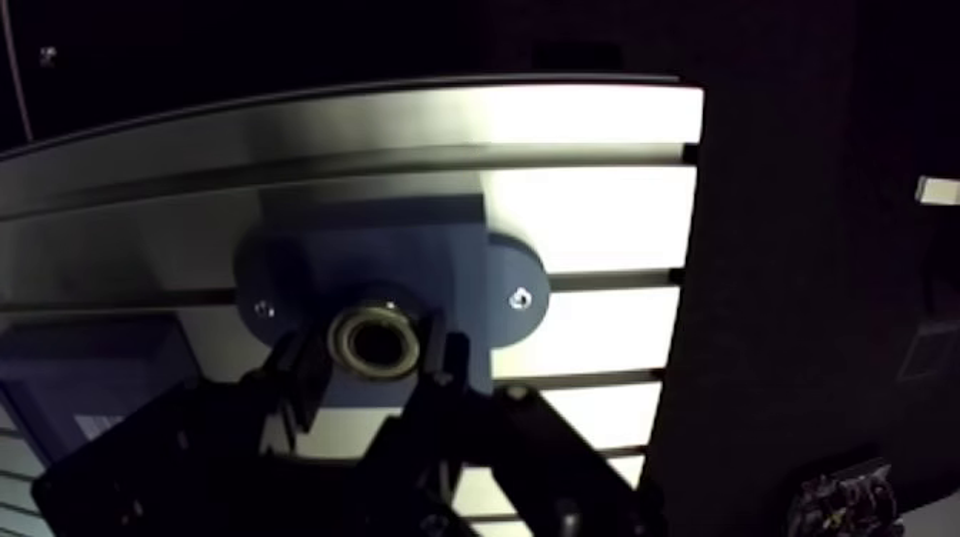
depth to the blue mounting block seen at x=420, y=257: 17.1cm
